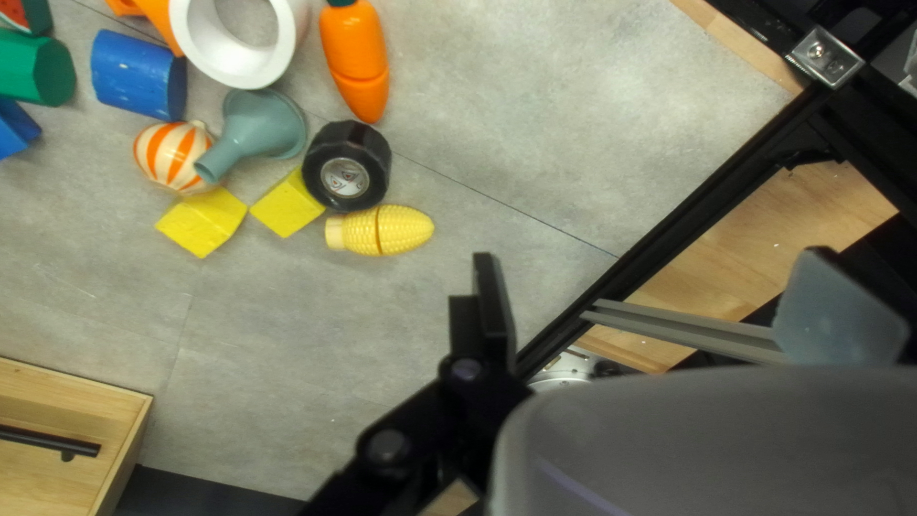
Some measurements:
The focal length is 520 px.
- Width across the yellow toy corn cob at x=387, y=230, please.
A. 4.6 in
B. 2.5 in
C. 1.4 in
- C. 1.4 in
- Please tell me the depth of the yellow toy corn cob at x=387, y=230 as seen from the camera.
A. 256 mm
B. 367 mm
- B. 367 mm
